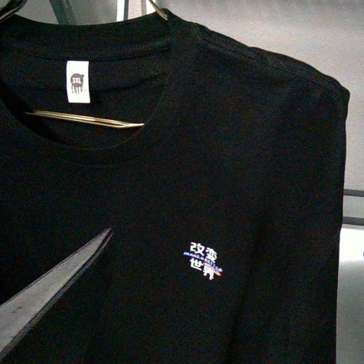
fingertip distance (the white size label near [78, 80]): 0.214 meters
the black T-shirt near [196, 173] offset from the jaw tips along pointing direction: 0.145 meters
the black T-shirt near [196, 173] side relative to gripper (left/right): Left
